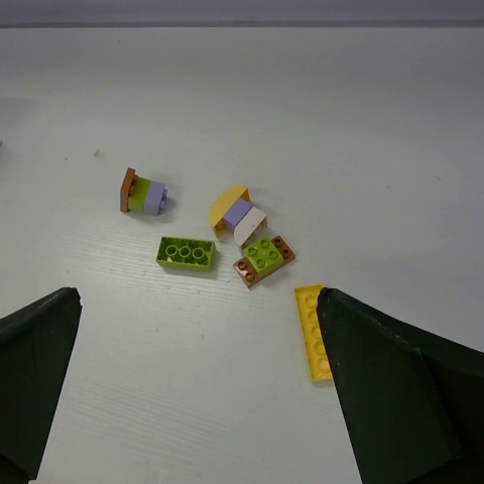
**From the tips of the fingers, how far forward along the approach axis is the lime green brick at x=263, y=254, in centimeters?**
18.4 centimeters in the pointing direction.

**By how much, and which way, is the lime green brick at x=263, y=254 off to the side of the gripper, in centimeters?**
I'd say 7.0 centimeters to the right.

